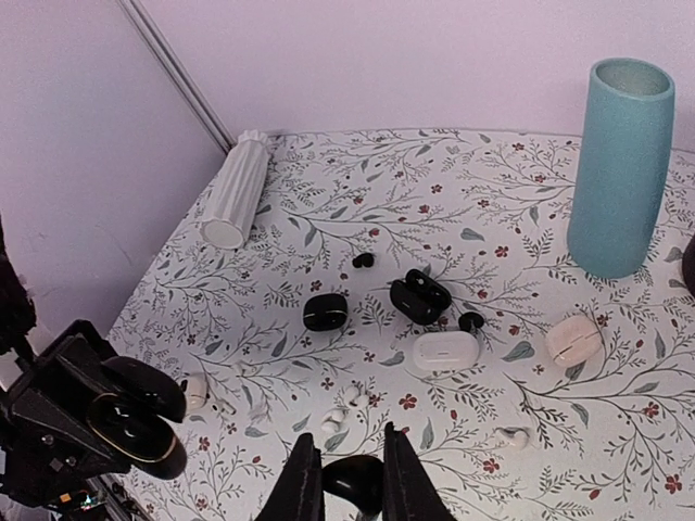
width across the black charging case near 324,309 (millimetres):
51
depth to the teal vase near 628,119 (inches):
8
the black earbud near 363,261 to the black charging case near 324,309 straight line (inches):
3
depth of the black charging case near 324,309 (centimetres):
42
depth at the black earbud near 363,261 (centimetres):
46
